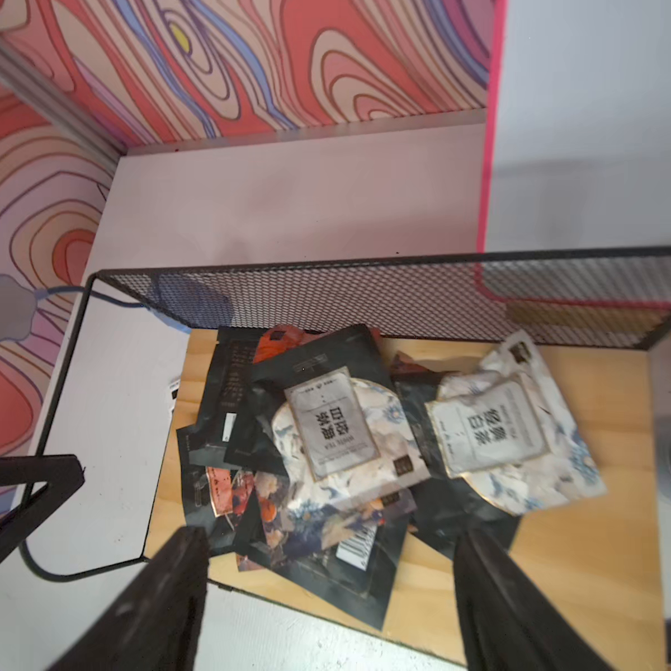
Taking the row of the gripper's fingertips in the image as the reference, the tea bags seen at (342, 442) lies above it.
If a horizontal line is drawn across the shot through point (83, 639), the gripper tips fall above it.
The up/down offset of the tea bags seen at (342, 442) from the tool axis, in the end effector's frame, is 5 centimetres down.
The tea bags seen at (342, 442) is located 11 centimetres from the end effector's fingertips.
